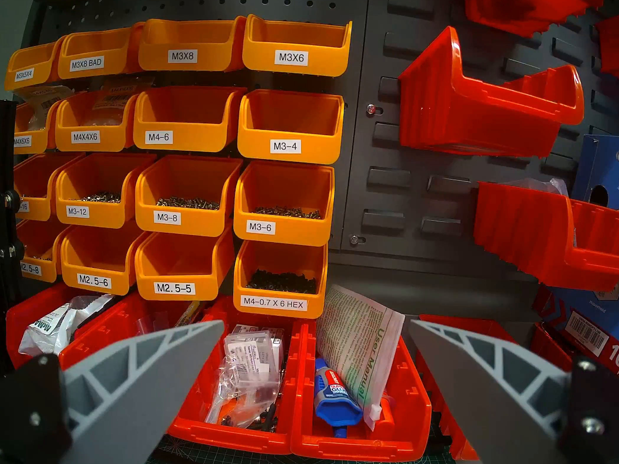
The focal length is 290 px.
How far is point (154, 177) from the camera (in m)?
0.284
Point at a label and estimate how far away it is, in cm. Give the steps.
Location: (283, 58)
Opposite edges: (274, 57), (308, 58)
Size in the image = sqrt((308 - 274)^2 + (58 - 57)^2) = 34 px
Real size: about 2.9 cm
Depth = focal length * real size / size in the image = 290 * 2.9 / 34 = 24.7 cm
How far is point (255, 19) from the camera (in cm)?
23.2
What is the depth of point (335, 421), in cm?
22.9
